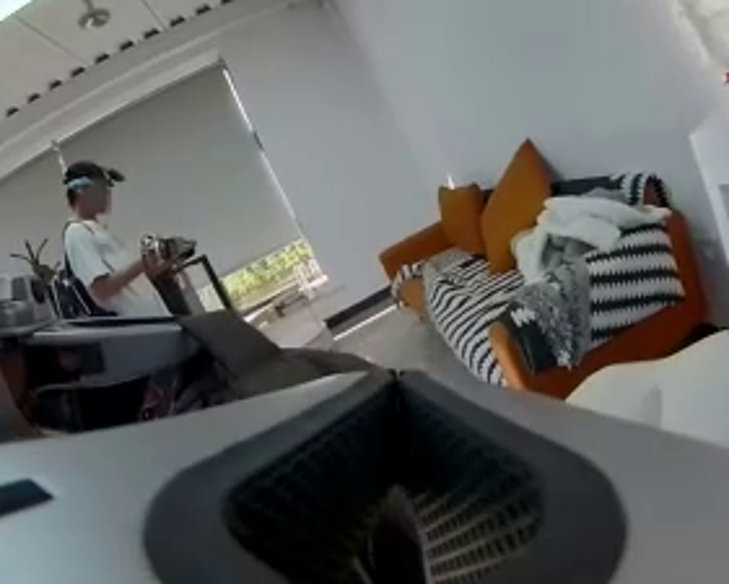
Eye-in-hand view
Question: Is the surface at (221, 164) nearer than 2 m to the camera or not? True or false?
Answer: false

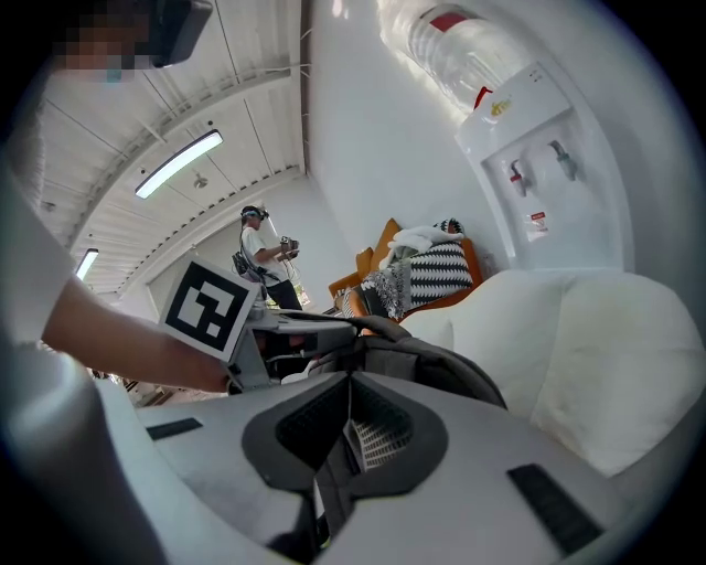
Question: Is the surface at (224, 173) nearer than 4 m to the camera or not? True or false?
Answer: true

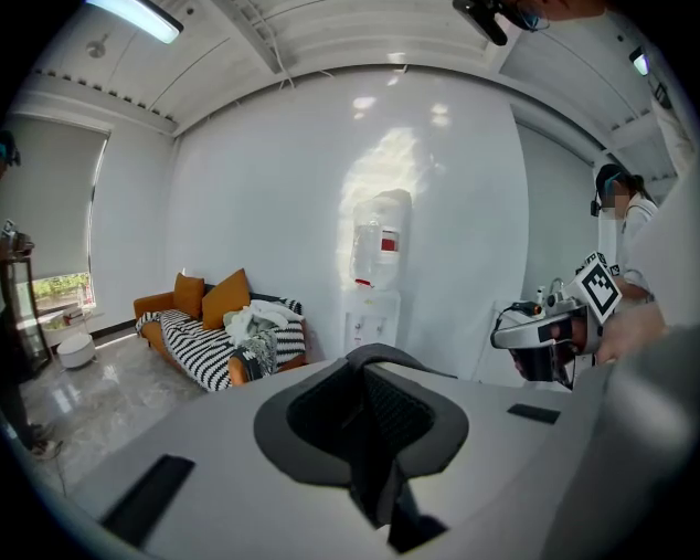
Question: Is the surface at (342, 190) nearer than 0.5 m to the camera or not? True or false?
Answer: false

